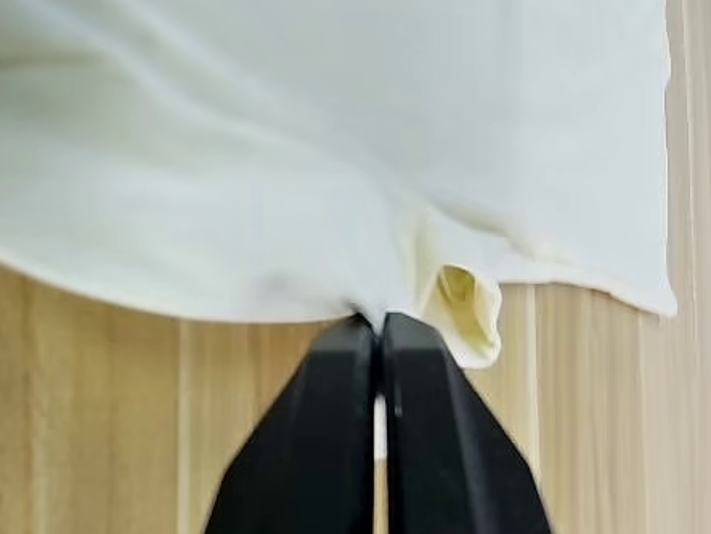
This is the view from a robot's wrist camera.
Q: How far does the camera sit from pixel column 60, row 420, in centimeters?
A: 10.6
Q: Estimate the real-world distance between pixel column 8, row 218 and pixel column 445, row 361. Use centimeters.
A: 10.3
Q: Does pixel column 56, row 507 lie beyond 20 cm of the camera? Write 1 for yes and 0 for no.
A: 0
Q: Would you say pixel column 15, row 24 or pixel column 512, row 61 is farther from the camera?
A: pixel column 512, row 61
